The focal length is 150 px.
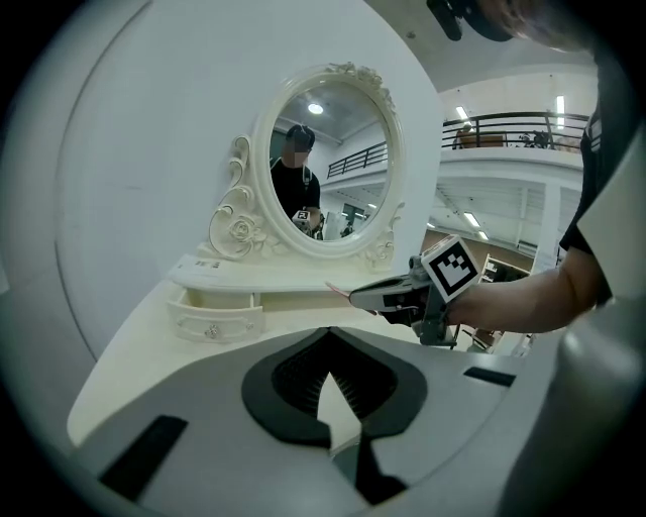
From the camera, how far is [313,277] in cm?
44.2

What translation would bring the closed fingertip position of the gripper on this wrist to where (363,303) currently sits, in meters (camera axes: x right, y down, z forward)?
(0.055, 0.023, 0.124)

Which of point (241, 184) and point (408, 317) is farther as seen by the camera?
point (241, 184)

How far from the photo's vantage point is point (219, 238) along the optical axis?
34.5cm

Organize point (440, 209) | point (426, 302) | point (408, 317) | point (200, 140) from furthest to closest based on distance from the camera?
point (440, 209)
point (200, 140)
point (408, 317)
point (426, 302)

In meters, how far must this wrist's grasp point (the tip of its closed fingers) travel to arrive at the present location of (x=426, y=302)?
0.155

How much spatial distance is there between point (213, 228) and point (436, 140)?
114.9 centimetres

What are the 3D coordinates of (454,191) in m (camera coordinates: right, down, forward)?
(2.851, -1.412, 2.587)

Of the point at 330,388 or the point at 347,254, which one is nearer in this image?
the point at 330,388

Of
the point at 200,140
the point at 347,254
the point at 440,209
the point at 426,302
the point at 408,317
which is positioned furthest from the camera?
the point at 440,209

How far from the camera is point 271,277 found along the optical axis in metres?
0.367

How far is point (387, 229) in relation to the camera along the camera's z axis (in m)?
0.579

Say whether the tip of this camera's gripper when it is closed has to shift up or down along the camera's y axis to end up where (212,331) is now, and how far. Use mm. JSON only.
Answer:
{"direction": "down", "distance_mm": 76}

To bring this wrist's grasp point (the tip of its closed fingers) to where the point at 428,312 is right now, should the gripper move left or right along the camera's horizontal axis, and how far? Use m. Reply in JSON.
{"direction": "right", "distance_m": 0.131}

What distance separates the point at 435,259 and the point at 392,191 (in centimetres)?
47.8

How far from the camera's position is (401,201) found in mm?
557

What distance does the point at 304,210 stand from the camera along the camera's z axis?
18.15 inches

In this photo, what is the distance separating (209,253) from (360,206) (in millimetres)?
519

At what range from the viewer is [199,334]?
7.97 inches

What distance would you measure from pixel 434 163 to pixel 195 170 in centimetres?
107.2

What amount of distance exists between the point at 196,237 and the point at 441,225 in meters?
5.280

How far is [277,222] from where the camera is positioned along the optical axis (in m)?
0.393

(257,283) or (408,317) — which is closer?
(408,317)

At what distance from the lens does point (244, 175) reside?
328 mm

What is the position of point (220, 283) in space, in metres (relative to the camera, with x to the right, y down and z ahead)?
(-0.210, 0.056, 0.272)

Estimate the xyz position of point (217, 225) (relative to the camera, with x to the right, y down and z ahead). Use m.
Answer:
(-0.269, -0.076, 0.334)

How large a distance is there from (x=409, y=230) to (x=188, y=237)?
0.858m
